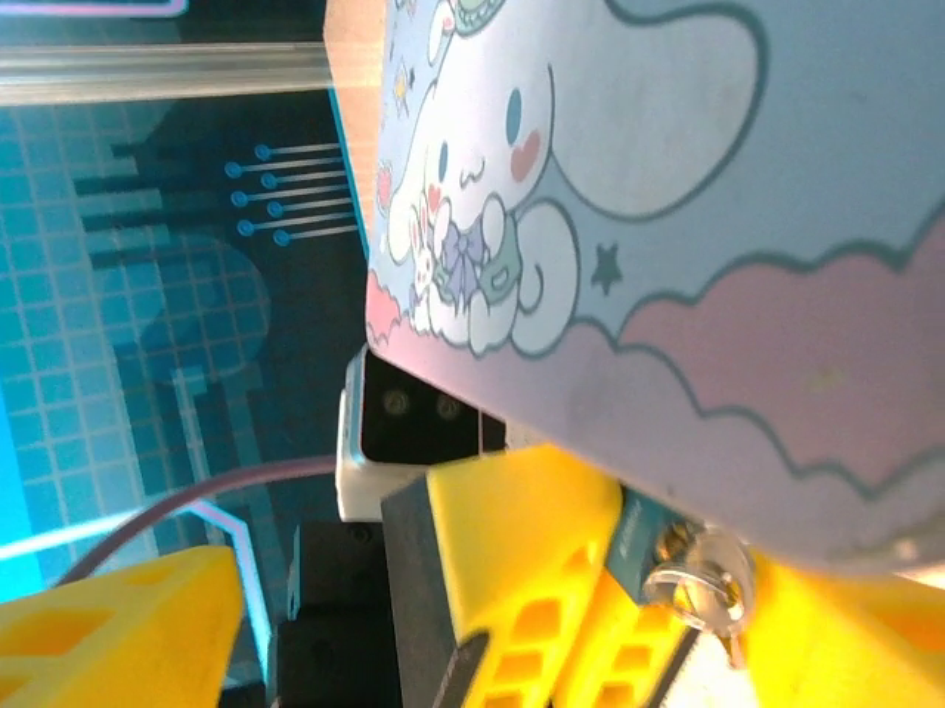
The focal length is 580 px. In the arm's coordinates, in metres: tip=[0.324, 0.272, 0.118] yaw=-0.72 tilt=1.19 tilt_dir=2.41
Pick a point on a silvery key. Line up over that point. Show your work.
Silvery key: at (712, 586)
Spot straight below the gripper: (521, 562)
Gap right in the picture ~ 0.018 m
Gap up in the picture ~ 0.002 m
Picture right, in the arm's axes = (cos(yaw), sin(yaw)) = (cos(-0.72), sin(-0.72)) = (0.752, -0.659)
Picture up, in the arm's axes = (-sin(yaw), cos(yaw)) = (0.659, 0.752)
Move = gap right * picture right + gap up * picture up = 0.018 * (0.752, -0.659) + 0.002 * (0.659, 0.752) = (0.015, -0.010) m
Target = tip + move = (0.324, 0.272) + (0.015, -0.010) = (0.339, 0.262) m
Distance to move = sqrt(0.015**2 + (-0.010)**2) = 0.018 m
Lined up to begin with (within 0.02 m)? 0.018 < 0.02, so yes
